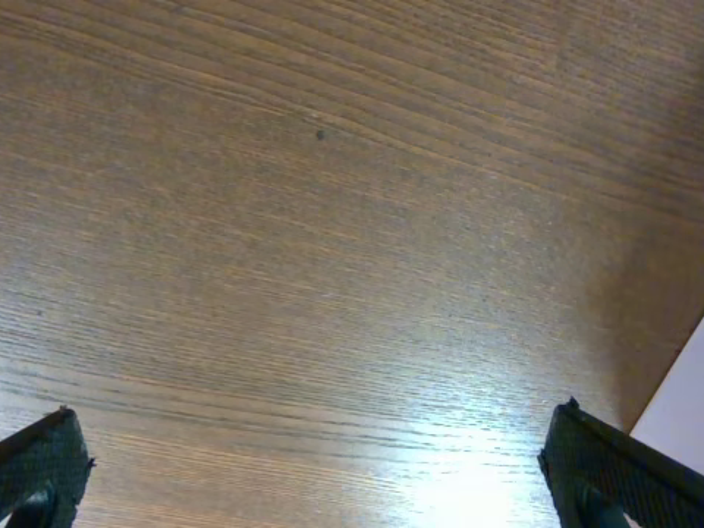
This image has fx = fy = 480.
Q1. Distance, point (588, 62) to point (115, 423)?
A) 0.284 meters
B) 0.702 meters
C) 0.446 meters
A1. A)

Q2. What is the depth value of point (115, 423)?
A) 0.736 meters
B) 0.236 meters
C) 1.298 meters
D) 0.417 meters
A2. B)

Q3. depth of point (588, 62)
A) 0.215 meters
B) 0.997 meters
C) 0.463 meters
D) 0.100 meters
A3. A)

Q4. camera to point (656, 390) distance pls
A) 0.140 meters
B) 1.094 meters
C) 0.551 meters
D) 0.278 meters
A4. D)

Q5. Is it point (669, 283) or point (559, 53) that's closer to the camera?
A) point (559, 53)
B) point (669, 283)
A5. A)

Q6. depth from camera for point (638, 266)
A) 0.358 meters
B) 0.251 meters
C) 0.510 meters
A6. B)

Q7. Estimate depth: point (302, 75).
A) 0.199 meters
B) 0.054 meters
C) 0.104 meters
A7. A)

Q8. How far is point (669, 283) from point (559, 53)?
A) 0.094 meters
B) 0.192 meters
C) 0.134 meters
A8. C)

